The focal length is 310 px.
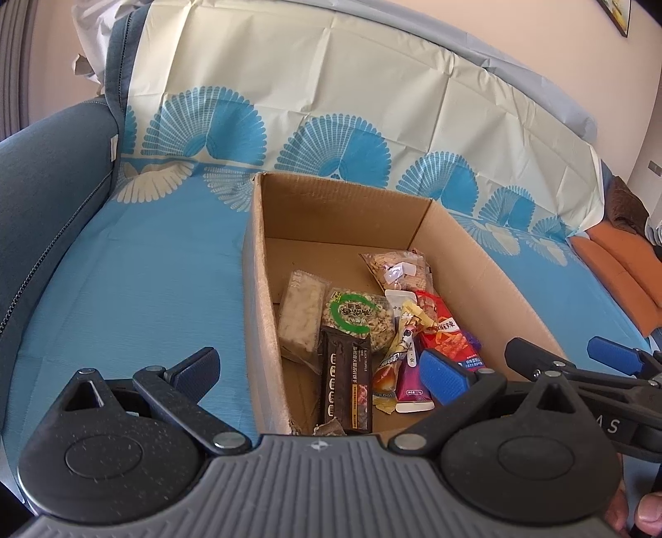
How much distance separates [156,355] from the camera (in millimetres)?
277

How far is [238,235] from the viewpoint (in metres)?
0.475

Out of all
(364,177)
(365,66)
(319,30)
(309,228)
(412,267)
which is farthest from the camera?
(364,177)

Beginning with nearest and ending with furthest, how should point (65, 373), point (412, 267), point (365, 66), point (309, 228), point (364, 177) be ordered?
point (65, 373), point (412, 267), point (309, 228), point (365, 66), point (364, 177)

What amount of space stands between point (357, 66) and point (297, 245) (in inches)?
17.48

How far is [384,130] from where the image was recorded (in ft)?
2.109

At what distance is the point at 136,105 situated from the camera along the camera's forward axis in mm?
475

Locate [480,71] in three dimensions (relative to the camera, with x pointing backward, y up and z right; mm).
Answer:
(-613, 557, 434)

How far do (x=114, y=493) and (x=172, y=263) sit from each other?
1.294ft

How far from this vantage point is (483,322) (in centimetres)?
35.2

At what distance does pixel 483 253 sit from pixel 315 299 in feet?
0.737

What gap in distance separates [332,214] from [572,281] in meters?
0.809

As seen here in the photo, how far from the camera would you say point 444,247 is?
1.421ft

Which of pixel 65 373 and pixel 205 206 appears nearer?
pixel 65 373

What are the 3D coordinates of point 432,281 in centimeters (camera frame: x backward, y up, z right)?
(-45.4, -0.6, 17.2)

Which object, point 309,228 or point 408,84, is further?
point 408,84

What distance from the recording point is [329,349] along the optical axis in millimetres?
277

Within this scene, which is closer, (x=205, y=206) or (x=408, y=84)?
(x=205, y=206)

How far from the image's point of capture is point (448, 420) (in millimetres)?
65

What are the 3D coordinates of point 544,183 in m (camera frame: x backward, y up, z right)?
(-0.808, 0.320, 0.760)

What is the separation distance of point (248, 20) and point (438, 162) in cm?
56.7

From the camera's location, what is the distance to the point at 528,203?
0.835 meters

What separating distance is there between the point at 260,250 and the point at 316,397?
0.478 ft
